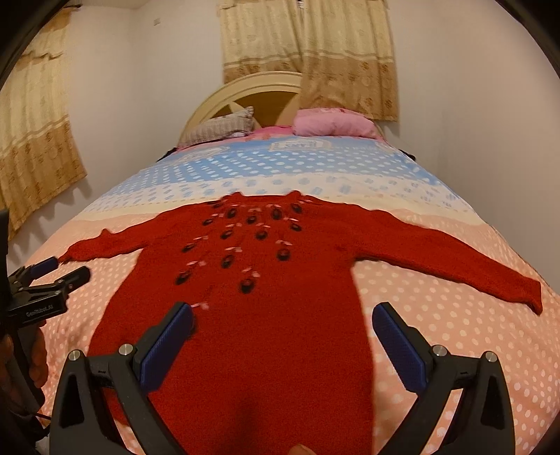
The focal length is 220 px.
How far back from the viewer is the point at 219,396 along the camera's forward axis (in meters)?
0.152

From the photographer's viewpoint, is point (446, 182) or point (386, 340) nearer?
point (386, 340)

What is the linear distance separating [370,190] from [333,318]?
1.260 ft

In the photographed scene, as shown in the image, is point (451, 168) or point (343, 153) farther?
point (451, 168)

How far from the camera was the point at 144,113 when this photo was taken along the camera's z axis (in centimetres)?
168.4

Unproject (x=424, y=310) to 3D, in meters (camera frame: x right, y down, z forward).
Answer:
(0.169, 0.083, 0.203)

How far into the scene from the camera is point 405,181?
0.547 meters

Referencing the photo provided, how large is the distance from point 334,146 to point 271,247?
812 mm

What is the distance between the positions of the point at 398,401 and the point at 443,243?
0.283m

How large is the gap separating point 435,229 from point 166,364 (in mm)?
432

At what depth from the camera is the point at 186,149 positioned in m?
1.434

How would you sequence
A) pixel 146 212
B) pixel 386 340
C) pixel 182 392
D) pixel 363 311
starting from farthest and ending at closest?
1. pixel 146 212
2. pixel 363 311
3. pixel 182 392
4. pixel 386 340

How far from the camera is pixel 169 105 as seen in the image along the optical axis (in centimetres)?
164.5

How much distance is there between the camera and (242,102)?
5.196 feet

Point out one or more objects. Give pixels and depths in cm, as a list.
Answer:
- bedspread [298, 144]: 103.1 cm

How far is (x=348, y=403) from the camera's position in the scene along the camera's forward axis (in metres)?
0.138

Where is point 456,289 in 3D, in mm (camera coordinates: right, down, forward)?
(240, 68, 216)

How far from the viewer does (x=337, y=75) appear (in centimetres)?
131.8
